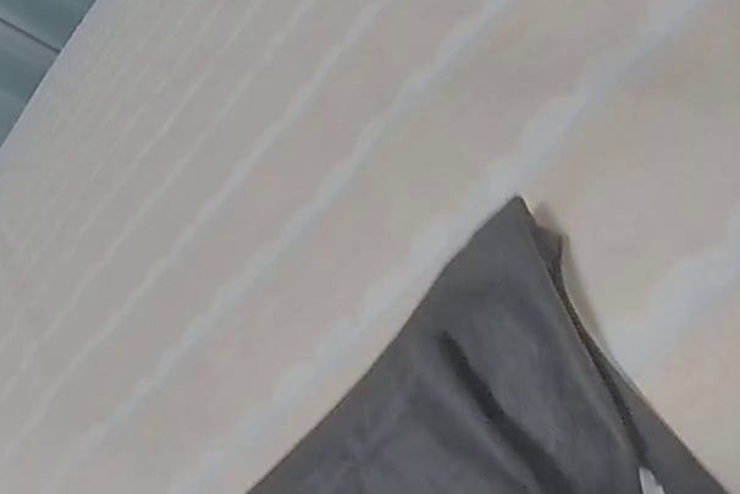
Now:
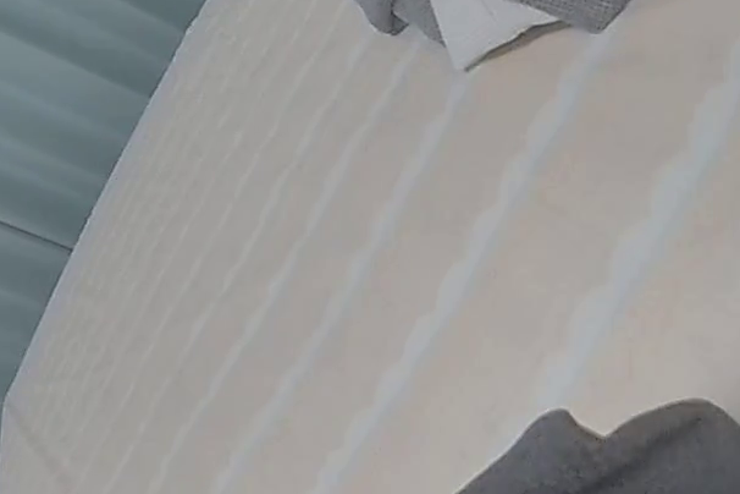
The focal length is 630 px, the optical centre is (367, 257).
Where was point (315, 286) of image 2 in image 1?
[214, 95]
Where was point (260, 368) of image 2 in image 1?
[160, 159]
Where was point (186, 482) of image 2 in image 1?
[89, 251]
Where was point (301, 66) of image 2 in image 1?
out of view
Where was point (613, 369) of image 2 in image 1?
[370, 176]
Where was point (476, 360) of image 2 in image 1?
[291, 160]
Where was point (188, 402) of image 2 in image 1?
[107, 187]
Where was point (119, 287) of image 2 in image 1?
[85, 89]
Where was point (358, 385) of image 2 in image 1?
[216, 175]
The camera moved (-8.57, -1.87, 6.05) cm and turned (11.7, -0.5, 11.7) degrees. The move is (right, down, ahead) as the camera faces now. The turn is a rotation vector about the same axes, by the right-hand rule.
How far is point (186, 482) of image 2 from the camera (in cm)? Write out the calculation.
Match in image 1: (89, 251)
Lens distortion: too large to triangulate
Estimated depth: about 43.7 cm
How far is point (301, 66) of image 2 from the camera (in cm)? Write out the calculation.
Match in image 1: out of view, so can't triangulate
Estimated depth: about 54.9 cm
